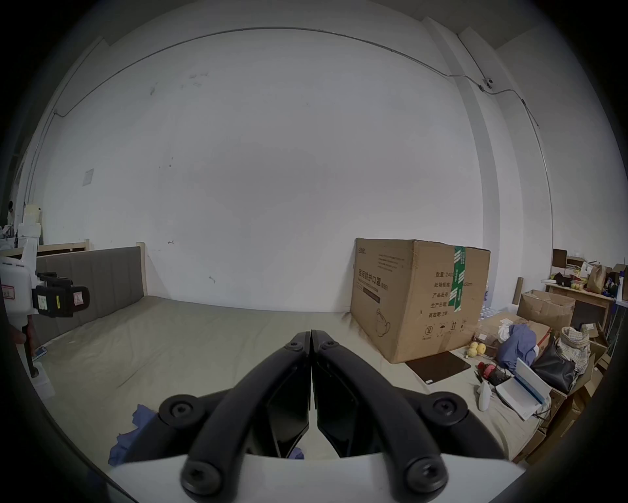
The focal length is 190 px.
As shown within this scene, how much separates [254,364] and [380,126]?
5.317 feet

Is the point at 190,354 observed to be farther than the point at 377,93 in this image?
No

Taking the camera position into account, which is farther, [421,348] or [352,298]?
[352,298]

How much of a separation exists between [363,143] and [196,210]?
1.199 m

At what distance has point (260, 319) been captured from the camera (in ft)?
3.137

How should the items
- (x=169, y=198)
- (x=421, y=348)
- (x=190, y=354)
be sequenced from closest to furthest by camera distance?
1. (x=190, y=354)
2. (x=421, y=348)
3. (x=169, y=198)

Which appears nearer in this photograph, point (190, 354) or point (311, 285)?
point (190, 354)

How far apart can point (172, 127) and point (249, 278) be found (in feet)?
4.258

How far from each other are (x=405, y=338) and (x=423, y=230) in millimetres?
934

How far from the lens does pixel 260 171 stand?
1.055m

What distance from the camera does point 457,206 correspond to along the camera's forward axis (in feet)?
4.197

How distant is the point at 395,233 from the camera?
1.209 metres

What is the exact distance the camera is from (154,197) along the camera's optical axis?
3.126 feet

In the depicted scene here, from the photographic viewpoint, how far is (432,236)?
4.129 feet

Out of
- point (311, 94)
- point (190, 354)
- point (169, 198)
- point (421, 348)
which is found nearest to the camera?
point (190, 354)

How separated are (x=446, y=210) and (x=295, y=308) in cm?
141.1

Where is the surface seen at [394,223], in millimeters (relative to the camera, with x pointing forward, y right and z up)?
(1201, 557, 197)

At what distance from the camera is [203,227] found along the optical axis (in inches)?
40.61

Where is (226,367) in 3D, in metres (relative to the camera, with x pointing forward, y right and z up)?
(0.512, -0.300, -0.395)

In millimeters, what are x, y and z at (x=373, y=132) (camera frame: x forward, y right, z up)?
(1131, 431, 865)

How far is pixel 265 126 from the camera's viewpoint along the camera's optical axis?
1031 mm

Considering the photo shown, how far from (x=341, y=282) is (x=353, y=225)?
0.375 metres

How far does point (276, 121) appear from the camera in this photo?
1038mm
